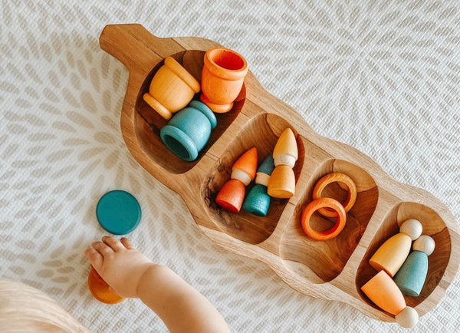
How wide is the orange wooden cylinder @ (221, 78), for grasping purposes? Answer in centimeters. 4.2 cm
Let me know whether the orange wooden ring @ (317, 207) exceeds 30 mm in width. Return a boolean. True
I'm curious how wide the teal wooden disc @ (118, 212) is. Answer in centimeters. 4.9 cm
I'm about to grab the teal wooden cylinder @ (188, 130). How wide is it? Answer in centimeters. 4.3 cm
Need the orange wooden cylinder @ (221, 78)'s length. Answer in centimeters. 6.5 cm
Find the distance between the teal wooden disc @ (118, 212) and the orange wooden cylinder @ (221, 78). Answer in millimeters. 188 mm
